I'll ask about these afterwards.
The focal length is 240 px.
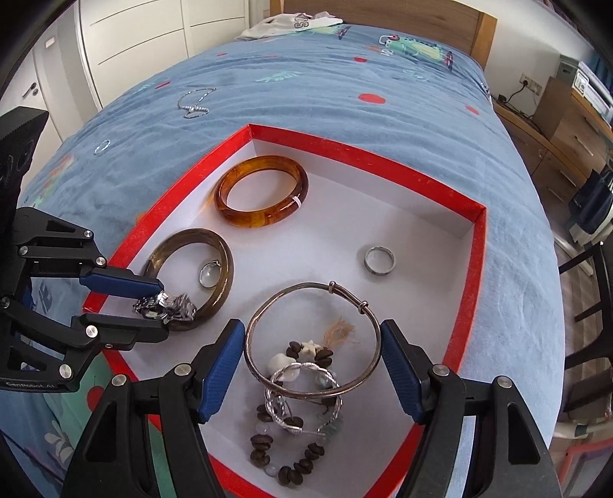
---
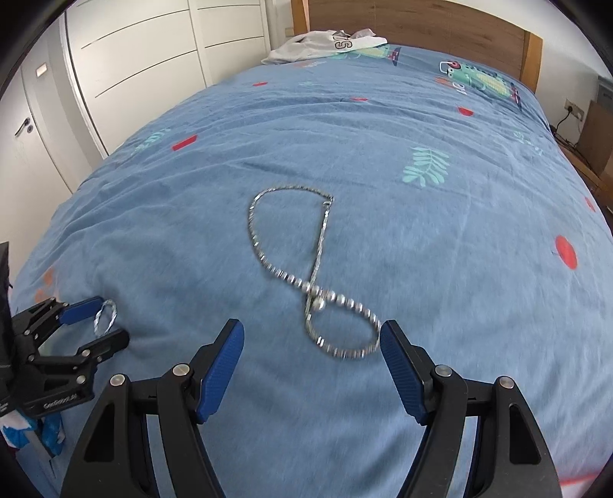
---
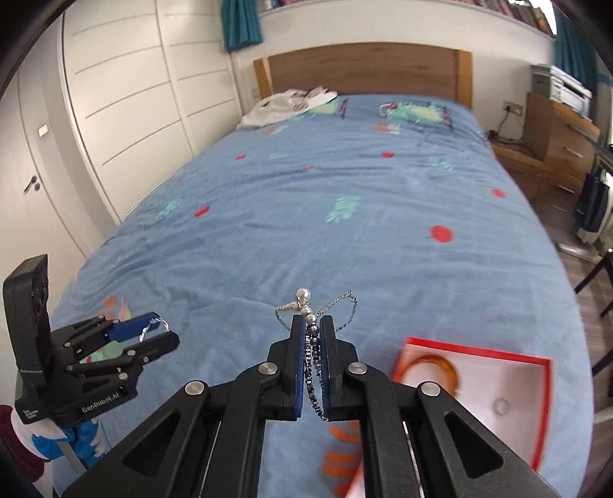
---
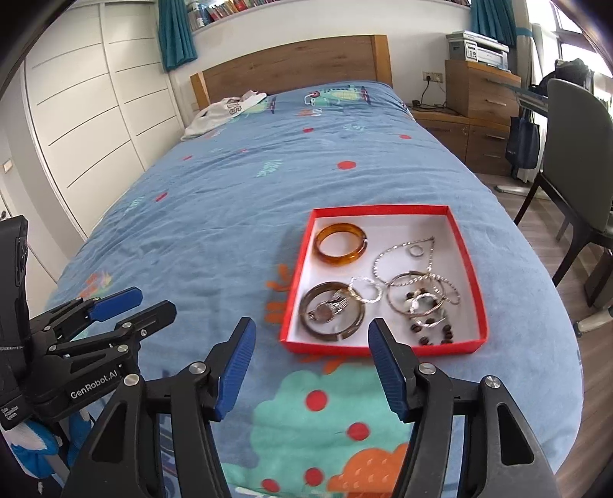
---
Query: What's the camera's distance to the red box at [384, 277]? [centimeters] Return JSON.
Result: {"result_cm": 27.9}
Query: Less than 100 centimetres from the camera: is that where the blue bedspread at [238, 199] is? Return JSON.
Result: {"result": true}
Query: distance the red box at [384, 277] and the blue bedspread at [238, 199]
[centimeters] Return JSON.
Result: {"result_cm": 34.5}
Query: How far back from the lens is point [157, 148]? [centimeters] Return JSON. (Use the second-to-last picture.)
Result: {"result_cm": 108.1}
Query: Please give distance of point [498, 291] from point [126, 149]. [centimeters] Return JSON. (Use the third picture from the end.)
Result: {"result_cm": 71.9}
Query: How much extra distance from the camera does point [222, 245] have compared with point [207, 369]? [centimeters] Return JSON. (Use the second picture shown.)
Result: {"result_cm": 9.8}
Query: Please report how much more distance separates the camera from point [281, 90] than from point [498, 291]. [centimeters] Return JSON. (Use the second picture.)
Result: {"result_cm": 29.9}
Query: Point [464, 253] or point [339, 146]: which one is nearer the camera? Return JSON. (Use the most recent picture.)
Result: {"result": "point [464, 253]"}
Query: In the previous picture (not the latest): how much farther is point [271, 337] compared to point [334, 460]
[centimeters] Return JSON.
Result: {"result_cm": 11.3}
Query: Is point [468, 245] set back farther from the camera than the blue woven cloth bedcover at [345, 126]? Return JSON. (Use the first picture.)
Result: {"result": false}
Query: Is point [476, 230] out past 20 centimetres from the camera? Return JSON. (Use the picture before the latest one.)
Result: {"result": true}
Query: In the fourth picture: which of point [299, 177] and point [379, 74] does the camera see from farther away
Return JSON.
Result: {"result": "point [379, 74]"}
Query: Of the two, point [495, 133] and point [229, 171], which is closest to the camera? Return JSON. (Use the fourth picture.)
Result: {"result": "point [229, 171]"}
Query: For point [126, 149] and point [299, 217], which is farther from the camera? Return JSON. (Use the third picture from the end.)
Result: {"result": "point [126, 149]"}
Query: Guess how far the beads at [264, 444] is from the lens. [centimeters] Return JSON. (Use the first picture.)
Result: {"result_cm": 9.2}
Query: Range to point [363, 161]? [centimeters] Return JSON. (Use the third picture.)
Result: {"result_cm": 62.4}
